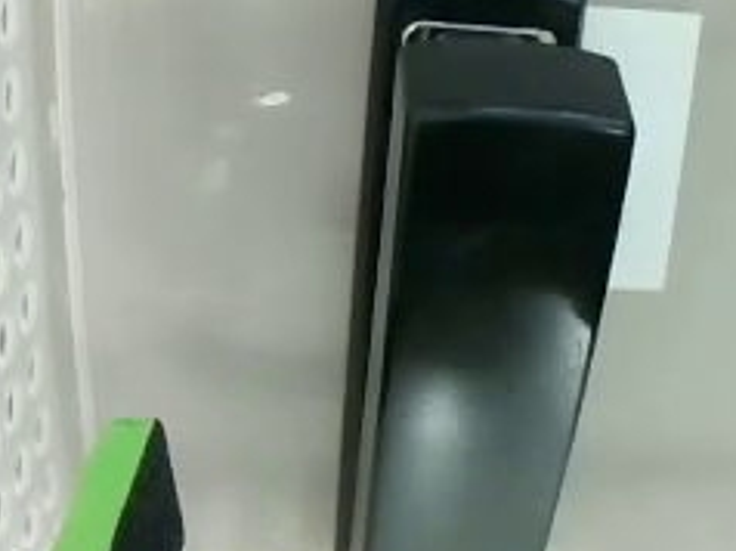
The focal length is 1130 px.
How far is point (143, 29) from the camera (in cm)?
17.5
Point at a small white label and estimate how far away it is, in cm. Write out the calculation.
Pixel: (654, 47)
Edges: (625, 290), (643, 12)
Size in the image = √((643 − 625)² + (290 − 12)²) = 279 px
Physical size ≈ 4.9 cm
Distance = focal length × physical size / size in the image = 1130 × 4.9 / 279 = 19.8 cm
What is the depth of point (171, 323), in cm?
19.0
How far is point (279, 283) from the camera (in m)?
0.190
